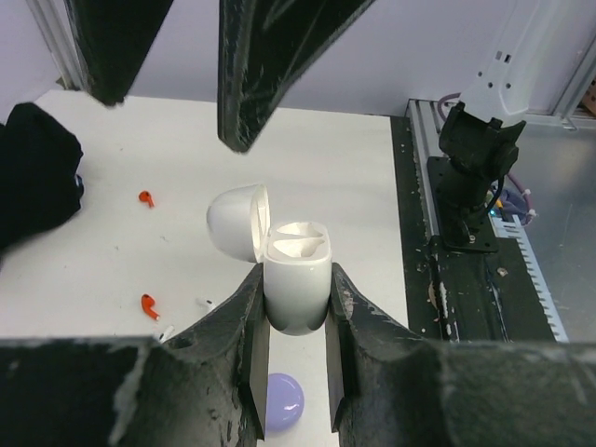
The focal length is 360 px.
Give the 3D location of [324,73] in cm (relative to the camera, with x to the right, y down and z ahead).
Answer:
(4.2, -30.4, 73.7)

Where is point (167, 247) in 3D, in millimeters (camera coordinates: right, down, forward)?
(-174, 31, 461)

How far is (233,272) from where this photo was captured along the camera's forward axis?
437 millimetres

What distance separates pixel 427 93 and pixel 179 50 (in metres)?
0.52

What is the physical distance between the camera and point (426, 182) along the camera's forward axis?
0.56 m

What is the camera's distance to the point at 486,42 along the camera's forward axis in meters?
0.67

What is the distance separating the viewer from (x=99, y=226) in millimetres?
483

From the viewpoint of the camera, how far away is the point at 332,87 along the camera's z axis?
754 mm

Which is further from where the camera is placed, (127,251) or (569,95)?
(569,95)

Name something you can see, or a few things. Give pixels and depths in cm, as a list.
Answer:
- open white charging case (298, 254): 10.6 cm

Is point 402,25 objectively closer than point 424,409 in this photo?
No

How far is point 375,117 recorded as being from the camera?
70.3 centimetres

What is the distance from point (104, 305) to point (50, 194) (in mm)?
171

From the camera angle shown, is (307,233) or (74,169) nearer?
(307,233)

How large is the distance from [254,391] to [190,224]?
0.43 metres

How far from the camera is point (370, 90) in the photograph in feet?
2.47

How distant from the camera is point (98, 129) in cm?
64.8

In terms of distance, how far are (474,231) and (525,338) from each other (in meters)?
0.15
